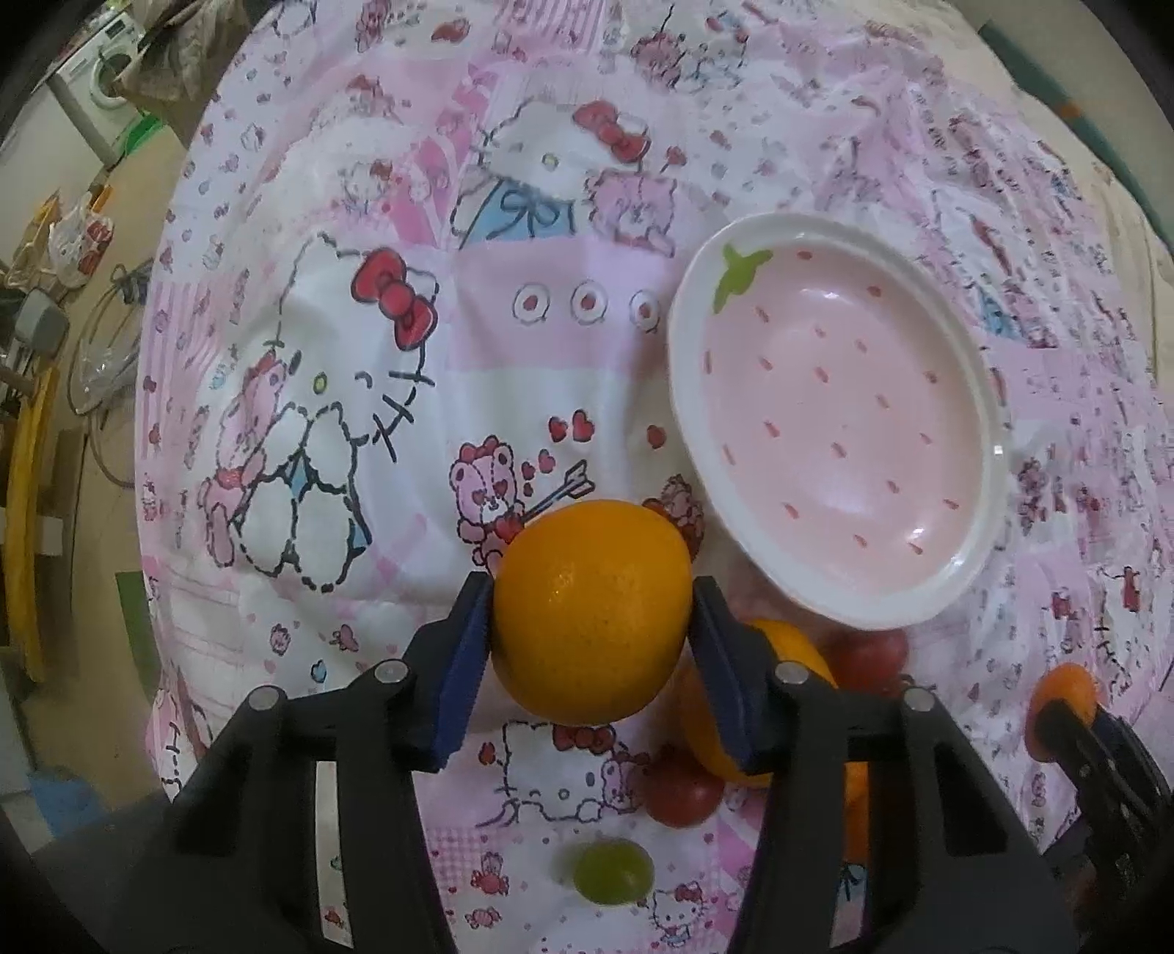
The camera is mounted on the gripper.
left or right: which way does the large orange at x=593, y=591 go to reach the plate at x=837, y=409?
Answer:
Right.
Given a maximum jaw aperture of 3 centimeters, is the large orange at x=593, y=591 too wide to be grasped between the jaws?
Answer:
Yes.
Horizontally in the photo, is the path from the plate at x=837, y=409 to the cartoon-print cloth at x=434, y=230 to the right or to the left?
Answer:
Left.
